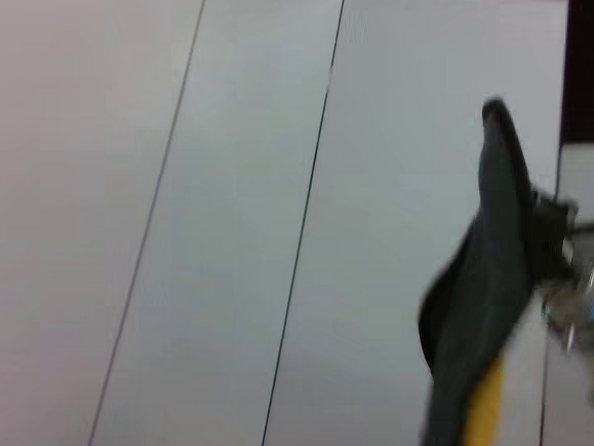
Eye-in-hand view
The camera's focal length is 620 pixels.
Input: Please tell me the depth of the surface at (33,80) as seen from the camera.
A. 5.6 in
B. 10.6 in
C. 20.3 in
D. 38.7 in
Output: C
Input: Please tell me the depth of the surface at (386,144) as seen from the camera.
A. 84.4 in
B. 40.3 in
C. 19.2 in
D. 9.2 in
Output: B
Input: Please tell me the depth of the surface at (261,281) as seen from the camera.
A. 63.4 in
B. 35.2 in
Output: B
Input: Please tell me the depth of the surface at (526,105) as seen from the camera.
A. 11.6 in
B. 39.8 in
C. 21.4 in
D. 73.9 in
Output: B
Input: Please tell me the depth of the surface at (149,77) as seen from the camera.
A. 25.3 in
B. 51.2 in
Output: A
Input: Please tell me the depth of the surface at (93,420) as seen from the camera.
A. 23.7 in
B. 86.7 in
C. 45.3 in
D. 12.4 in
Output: A
